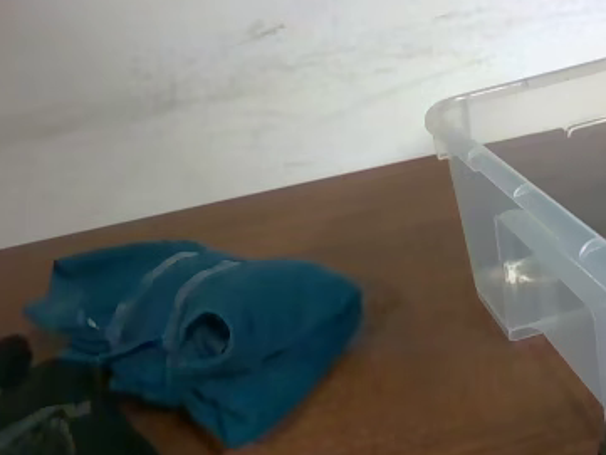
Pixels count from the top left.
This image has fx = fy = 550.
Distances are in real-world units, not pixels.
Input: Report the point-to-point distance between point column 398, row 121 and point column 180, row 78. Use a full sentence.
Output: Taking depth into account, point column 398, row 121 and point column 180, row 78 are 23.6cm apart.
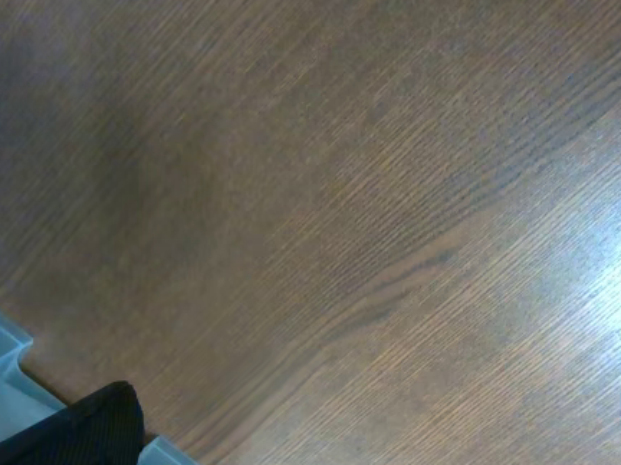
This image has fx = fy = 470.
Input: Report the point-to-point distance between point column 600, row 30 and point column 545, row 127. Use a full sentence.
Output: Taking depth into account, point column 600, row 30 and point column 545, row 127 are 5.8cm apart.
